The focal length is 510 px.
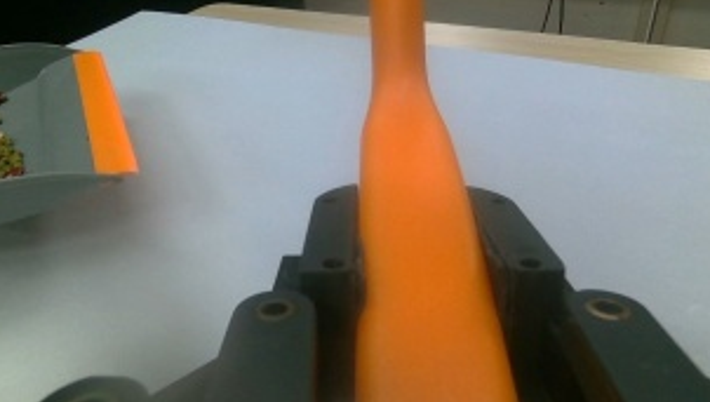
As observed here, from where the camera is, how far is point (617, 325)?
2.58 inches

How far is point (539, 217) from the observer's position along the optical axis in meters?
0.235

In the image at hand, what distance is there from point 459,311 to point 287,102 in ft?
0.972

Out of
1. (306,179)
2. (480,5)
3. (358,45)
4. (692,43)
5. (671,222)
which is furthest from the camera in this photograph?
(480,5)

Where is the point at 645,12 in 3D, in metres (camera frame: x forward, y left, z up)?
(1.251, -0.724, 0.469)

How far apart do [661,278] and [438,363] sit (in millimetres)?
168

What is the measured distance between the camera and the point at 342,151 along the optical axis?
0.298 m

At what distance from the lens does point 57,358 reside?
7.94 inches

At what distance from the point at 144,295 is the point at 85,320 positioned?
25 millimetres

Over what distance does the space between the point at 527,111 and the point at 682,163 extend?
8.9 centimetres

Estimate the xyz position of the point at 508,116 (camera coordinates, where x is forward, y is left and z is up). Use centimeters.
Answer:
(30.8, -9.4, 5.1)

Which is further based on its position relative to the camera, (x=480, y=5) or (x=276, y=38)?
(x=480, y=5)

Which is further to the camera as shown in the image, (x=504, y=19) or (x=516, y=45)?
(x=504, y=19)

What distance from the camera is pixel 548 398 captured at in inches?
2.99

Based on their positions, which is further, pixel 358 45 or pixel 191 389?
pixel 358 45

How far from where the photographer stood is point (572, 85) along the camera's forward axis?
0.329 m

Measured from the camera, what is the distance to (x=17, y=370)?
0.200 metres

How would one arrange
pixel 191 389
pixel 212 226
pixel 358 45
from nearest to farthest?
pixel 191 389 → pixel 212 226 → pixel 358 45

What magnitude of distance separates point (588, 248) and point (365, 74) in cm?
21.7

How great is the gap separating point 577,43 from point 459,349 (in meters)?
0.423

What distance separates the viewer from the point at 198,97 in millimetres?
379

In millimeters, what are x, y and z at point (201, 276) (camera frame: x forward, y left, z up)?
(229, 69, -34)

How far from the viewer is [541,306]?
0.253 ft
